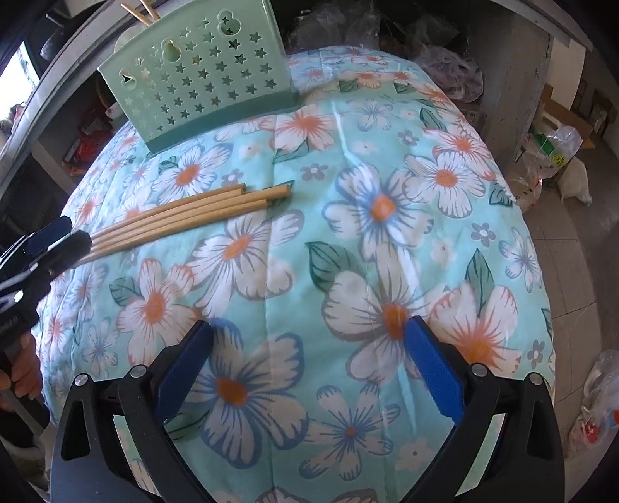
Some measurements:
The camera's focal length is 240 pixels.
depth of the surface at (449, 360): 7.0cm.
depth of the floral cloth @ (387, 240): 12.2cm.
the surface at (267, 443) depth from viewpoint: 8.0cm.
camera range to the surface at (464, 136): 16.1cm.
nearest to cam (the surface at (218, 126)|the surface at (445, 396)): The surface at (445, 396).
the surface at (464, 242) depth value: 11.7cm.
